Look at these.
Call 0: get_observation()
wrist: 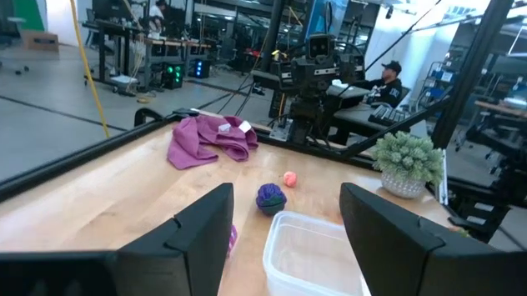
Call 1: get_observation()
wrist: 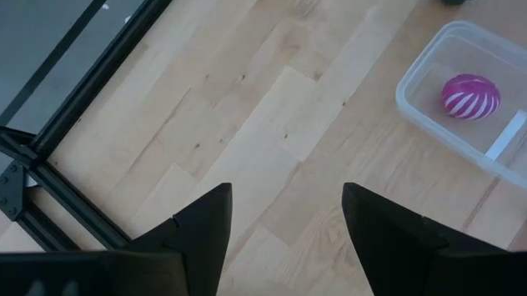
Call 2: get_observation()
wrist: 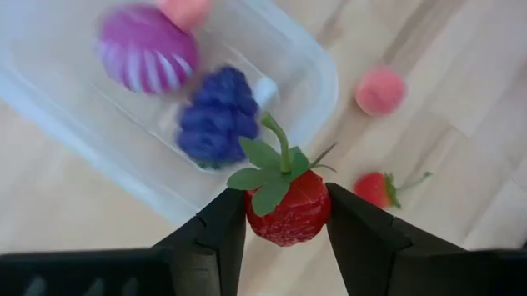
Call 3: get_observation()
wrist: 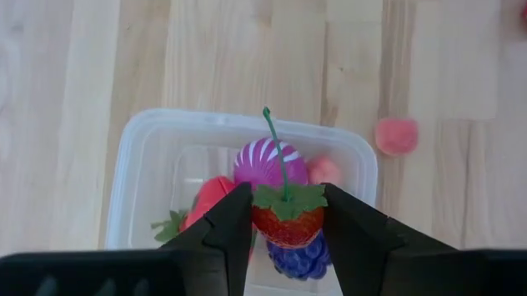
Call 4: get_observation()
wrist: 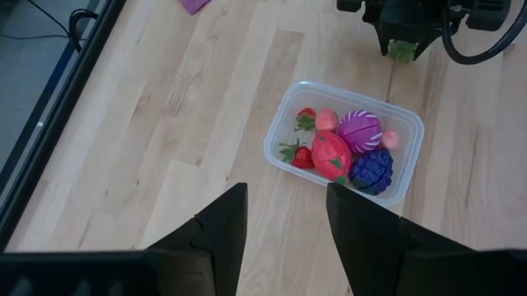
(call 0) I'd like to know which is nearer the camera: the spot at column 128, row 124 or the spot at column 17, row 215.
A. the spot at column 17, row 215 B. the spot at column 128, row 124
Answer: A
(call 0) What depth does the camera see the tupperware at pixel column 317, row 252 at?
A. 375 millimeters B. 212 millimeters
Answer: A
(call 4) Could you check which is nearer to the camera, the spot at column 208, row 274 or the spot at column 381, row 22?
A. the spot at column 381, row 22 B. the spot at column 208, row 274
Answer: B
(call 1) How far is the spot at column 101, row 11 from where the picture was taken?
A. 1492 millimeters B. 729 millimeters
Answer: A
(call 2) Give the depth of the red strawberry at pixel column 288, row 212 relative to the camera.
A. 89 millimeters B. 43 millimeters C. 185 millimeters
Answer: A
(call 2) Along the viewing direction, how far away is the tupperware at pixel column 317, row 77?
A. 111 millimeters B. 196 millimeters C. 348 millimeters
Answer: B
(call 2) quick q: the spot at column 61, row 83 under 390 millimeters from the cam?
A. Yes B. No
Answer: A
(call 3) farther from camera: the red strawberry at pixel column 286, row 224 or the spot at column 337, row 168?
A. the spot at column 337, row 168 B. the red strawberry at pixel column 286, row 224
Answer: A
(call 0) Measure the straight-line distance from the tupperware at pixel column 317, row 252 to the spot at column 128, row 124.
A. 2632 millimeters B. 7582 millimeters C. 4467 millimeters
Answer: A
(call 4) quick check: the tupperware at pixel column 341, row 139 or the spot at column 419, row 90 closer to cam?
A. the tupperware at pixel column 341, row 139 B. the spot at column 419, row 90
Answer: A
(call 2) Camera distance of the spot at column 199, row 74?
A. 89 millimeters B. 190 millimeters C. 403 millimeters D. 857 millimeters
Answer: B
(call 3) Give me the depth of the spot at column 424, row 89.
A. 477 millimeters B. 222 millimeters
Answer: B
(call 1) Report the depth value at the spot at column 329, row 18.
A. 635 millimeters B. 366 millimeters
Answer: B
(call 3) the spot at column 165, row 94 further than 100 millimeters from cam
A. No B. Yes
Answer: B
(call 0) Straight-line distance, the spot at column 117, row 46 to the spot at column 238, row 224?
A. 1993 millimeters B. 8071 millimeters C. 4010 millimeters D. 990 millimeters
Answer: C
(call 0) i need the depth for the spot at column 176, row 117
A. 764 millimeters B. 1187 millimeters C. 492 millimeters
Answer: A
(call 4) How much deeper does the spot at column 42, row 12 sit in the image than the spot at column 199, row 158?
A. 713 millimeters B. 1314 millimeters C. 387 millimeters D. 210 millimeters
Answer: B
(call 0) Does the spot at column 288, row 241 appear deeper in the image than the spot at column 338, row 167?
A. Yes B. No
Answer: B
